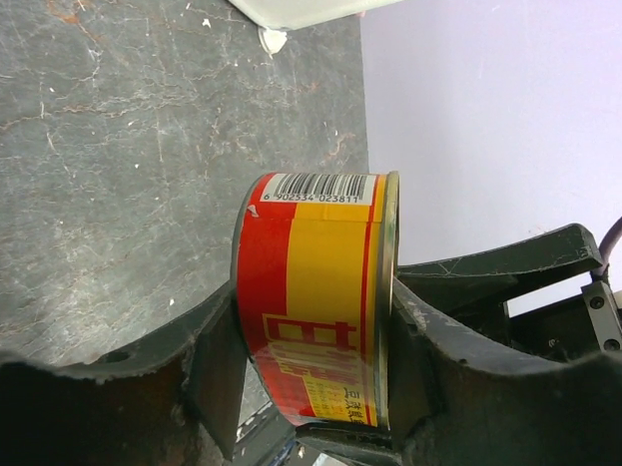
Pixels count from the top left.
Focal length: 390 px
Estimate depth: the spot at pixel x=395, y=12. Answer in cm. About 77.8 centimeters.
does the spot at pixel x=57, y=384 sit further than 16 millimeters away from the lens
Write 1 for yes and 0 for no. 1
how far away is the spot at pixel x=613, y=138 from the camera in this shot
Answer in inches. Somewhere near 25.5 inches.
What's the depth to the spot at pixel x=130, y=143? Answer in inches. 9.9 inches.
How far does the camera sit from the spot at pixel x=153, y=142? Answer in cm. Depth: 26.9 centimeters.
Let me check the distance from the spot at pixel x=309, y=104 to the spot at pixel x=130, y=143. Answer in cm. My estimate is 31.4 centimeters.
